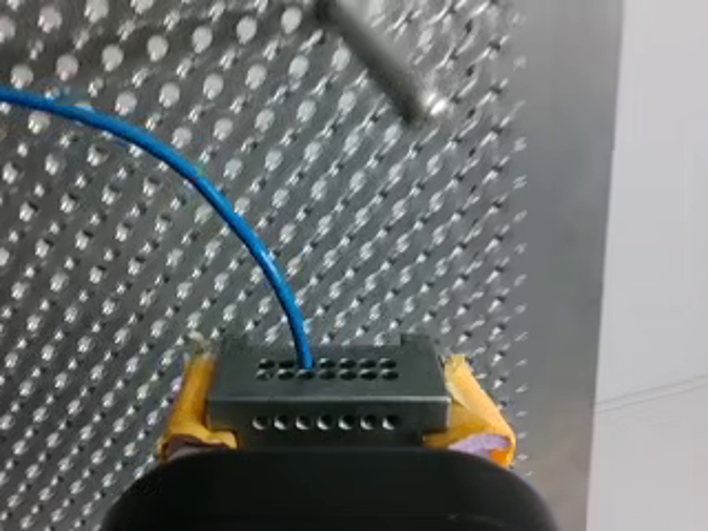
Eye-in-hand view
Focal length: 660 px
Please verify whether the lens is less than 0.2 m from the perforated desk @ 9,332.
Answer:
No.
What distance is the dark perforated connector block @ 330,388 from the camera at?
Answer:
About 0.113 m.
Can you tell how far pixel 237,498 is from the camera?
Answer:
About 0.077 m.
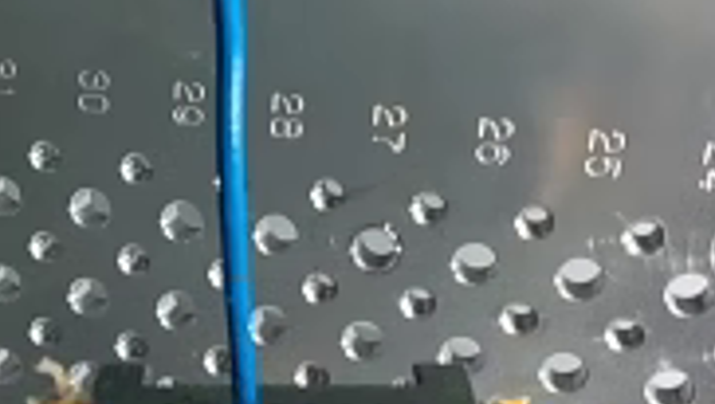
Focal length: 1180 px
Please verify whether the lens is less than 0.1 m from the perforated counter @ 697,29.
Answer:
No.
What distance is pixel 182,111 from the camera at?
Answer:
About 0.234 m.
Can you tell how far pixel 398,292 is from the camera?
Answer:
About 0.238 m.
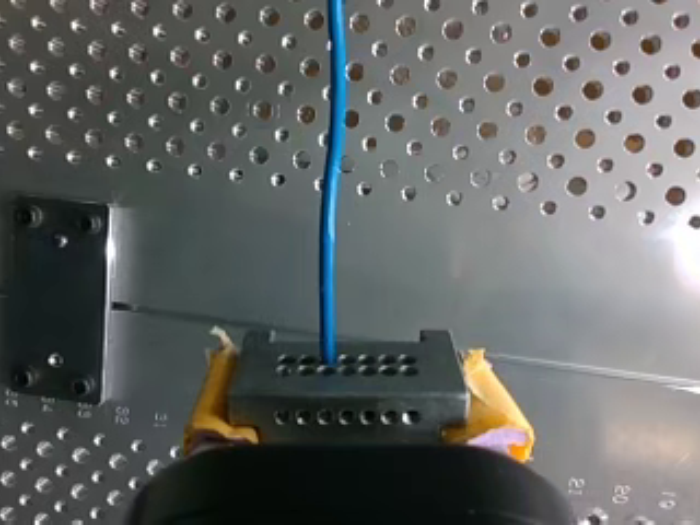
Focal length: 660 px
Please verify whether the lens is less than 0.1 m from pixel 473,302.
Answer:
No.
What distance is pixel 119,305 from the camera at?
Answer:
About 0.322 m.
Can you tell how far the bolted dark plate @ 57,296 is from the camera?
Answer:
About 0.319 m.
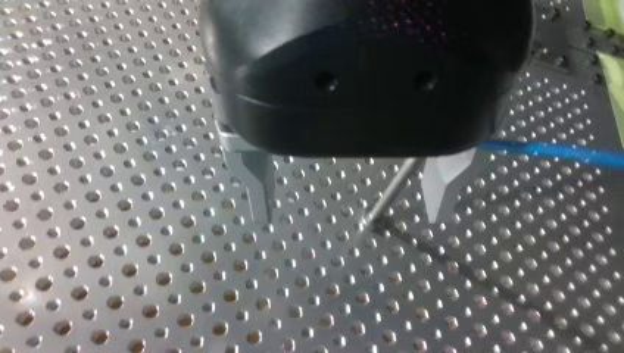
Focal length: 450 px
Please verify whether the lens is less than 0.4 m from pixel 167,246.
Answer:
Yes.
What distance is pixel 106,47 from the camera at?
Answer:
About 0.346 m.
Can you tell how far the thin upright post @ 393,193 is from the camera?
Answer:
About 0.281 m.
